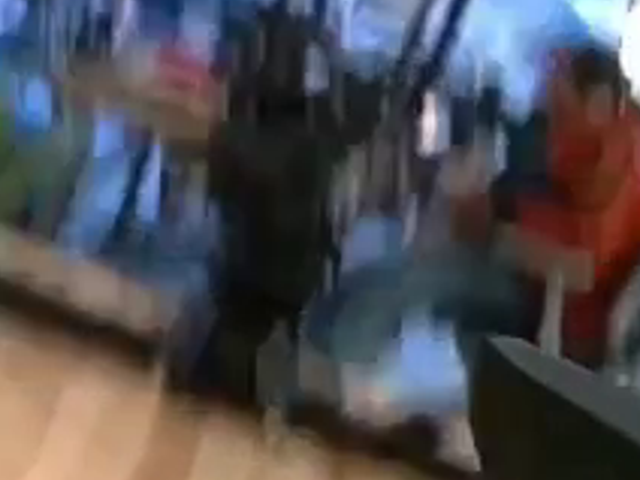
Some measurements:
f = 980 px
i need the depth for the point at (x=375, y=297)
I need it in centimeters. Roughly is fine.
265 cm
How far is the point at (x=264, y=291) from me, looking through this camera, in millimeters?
850 mm
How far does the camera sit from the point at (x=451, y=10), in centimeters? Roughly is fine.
459 cm
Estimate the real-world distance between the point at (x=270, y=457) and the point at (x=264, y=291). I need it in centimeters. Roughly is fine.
14 cm
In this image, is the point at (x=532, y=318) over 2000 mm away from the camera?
Yes
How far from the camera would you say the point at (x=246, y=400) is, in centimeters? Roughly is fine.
89 cm
